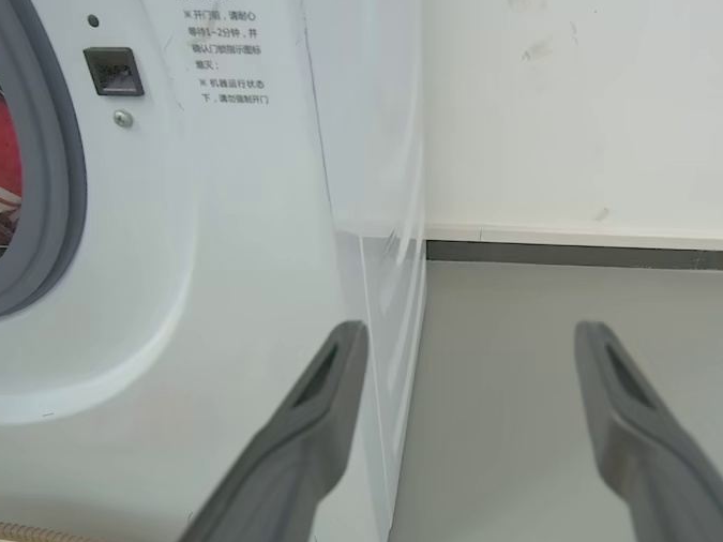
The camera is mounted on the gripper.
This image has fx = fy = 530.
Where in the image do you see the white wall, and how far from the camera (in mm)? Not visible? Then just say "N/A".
639,88, 766 millimetres

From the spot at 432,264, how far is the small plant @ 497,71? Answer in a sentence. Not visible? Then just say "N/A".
N/A

